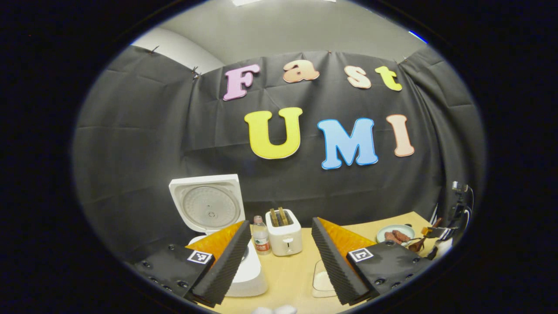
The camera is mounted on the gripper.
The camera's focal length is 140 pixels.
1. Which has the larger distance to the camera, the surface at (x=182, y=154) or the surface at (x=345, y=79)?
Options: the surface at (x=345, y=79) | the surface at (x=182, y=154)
the surface at (x=182, y=154)
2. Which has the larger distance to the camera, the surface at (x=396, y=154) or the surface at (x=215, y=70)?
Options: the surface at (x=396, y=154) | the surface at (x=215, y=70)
the surface at (x=215, y=70)
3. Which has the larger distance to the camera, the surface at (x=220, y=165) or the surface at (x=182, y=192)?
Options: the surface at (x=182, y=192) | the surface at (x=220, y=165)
the surface at (x=220, y=165)
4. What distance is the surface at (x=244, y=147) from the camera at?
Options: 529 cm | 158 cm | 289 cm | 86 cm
86 cm
